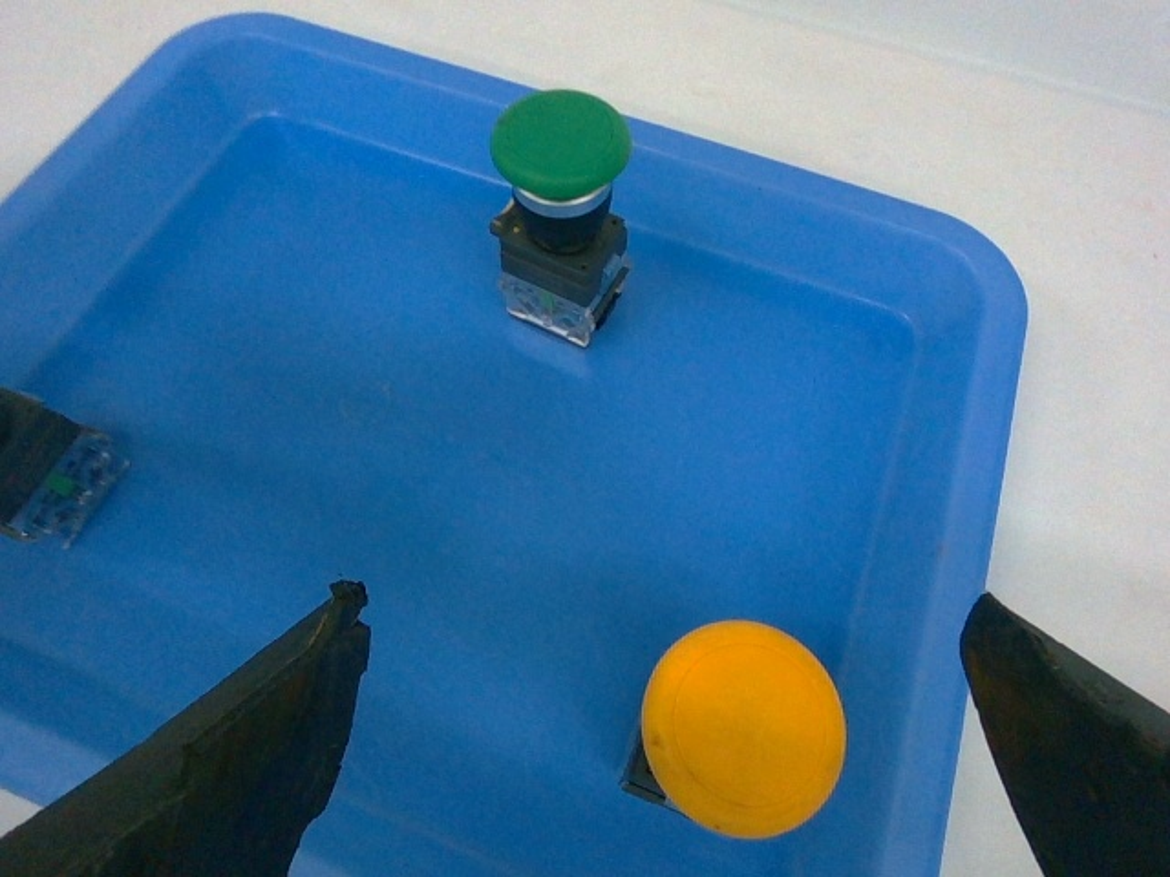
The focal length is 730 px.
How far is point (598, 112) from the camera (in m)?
0.21
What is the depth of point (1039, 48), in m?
0.35
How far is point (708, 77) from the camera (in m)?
0.37
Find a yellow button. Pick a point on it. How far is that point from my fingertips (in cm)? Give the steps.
Where the fingertips would meet: pixel (663, 621), depth ≈ 10.1 cm
Yellow button: pixel (739, 729), depth ≈ 14.0 cm
Ahead = object depth − fingertip depth = 14.0 − 10.1 = 3.9 cm
Right of the fingertips ≈ 1.8 cm
Down from the fingertips ≈ 3.0 cm
Total distance = √(ahead² + right² + down²) = √(3.9² + 1.8² + 3.0²) = 5.2 cm
